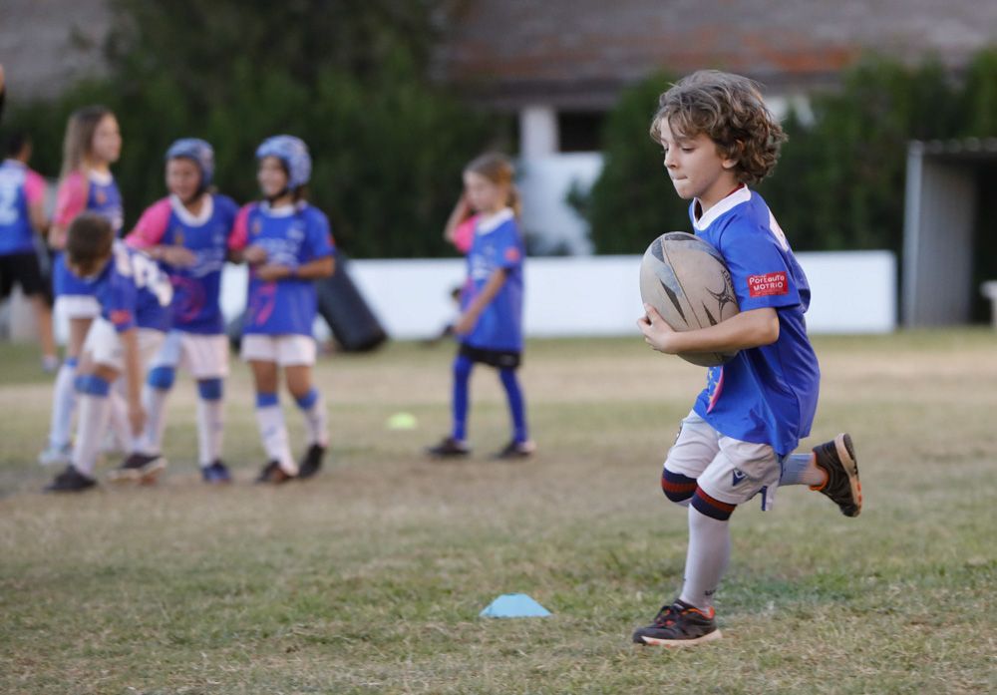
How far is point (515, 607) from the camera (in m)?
9.79
